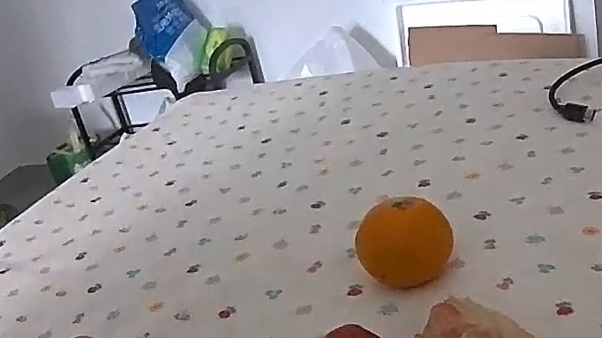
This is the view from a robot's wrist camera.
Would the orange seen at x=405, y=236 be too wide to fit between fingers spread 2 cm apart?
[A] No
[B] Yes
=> B
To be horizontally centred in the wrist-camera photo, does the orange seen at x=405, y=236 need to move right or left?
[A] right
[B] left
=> B
